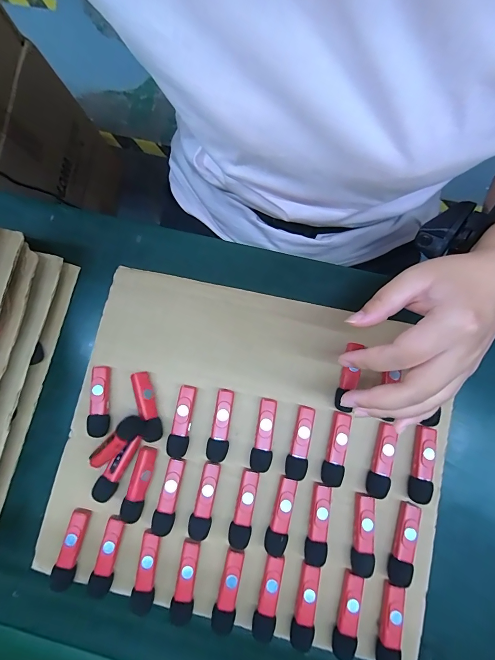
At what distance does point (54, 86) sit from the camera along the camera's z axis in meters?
0.74

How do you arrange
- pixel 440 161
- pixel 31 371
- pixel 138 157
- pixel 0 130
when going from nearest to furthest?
1. pixel 440 161
2. pixel 31 371
3. pixel 0 130
4. pixel 138 157

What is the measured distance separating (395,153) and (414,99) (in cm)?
3.6

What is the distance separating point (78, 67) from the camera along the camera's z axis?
1.24 m

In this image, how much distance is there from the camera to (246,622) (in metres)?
0.29

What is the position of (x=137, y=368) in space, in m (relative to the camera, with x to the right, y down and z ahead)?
(-0.107, 0.037, 0.327)

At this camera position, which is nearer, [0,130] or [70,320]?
[70,320]

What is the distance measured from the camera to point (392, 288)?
24.3 cm

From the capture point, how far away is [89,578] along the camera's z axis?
29.9 cm

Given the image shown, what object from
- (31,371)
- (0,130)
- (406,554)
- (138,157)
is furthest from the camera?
(138,157)

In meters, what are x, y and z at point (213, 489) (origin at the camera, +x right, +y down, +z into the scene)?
(-0.031, 0.144, 0.302)

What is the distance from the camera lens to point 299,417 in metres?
0.31

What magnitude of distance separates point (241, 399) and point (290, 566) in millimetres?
156

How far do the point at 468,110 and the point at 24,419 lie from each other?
433mm

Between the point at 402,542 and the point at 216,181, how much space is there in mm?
391

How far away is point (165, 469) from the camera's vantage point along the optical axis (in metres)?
0.31

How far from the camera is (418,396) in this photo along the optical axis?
0.717 feet

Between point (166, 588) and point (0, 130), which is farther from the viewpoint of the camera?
point (0, 130)

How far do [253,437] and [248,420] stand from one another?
17mm

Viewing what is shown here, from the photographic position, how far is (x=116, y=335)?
0.34 m

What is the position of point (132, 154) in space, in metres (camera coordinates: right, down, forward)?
(-0.389, -0.590, 1.131)

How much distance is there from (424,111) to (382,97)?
1.09 inches
